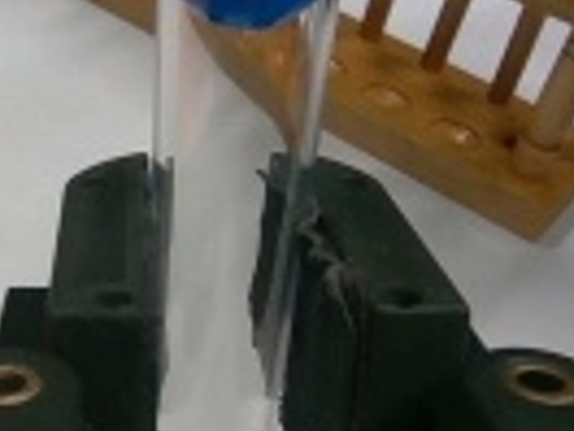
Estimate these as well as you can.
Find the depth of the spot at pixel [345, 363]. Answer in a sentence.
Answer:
The depth at the spot at pixel [345, 363] is 77 mm.
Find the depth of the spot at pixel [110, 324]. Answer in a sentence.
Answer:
The depth at the spot at pixel [110, 324] is 73 mm.
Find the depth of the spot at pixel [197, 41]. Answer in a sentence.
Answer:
The depth at the spot at pixel [197, 41] is 66 mm.
